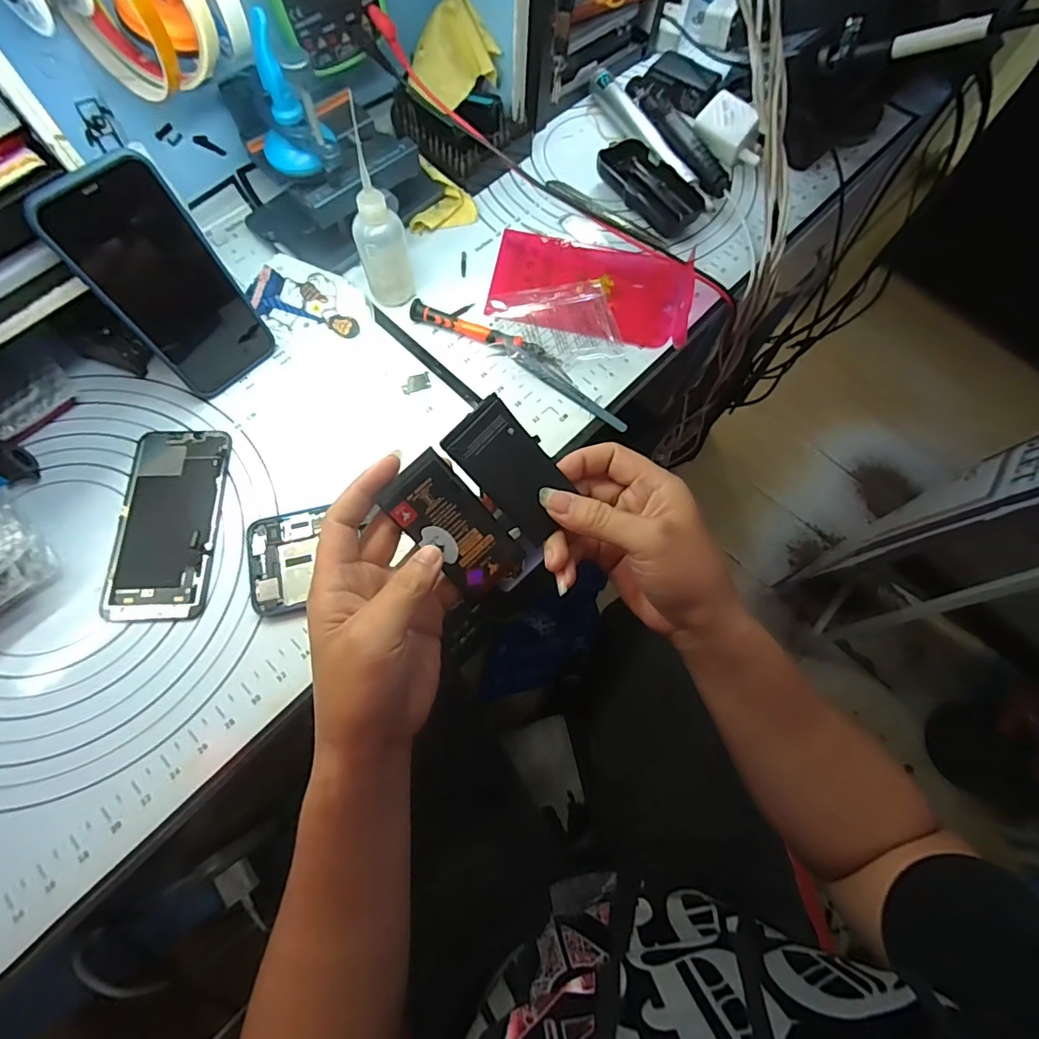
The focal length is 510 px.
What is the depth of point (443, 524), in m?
0.298
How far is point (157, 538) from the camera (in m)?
0.361
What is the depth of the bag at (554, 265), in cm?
44.1
